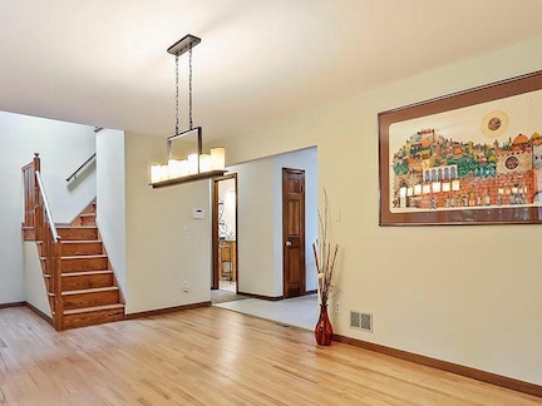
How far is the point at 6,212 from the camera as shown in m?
6.17

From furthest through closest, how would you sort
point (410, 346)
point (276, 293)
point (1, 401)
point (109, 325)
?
point (276, 293)
point (109, 325)
point (410, 346)
point (1, 401)

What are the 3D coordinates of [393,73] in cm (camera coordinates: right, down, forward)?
(109, -116, 364)

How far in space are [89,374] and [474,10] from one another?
4.00 metres

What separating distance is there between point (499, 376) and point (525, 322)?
48 centimetres

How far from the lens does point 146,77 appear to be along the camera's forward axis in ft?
11.5

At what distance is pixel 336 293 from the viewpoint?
4.28 metres

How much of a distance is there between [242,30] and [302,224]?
191 inches

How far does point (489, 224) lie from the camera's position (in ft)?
10.5

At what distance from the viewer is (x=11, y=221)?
20.4 ft

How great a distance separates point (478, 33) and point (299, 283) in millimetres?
4998

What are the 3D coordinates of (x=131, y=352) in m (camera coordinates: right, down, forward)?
(-1.43, 1.53, 3.77)

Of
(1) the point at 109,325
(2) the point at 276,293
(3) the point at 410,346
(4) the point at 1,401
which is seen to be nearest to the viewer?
(4) the point at 1,401

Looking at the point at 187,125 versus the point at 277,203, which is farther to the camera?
the point at 277,203

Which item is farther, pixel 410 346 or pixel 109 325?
pixel 109 325

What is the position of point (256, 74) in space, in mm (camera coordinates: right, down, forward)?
(-142, -1150, 3560)

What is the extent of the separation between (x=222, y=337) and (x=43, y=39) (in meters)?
3.33

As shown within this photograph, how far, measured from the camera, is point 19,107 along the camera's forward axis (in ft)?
13.7

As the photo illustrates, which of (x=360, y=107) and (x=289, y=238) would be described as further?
(x=289, y=238)

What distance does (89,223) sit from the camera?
22.6 feet

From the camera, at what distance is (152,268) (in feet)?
18.2

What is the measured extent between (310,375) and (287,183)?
13.7ft

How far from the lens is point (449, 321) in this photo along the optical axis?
3388mm
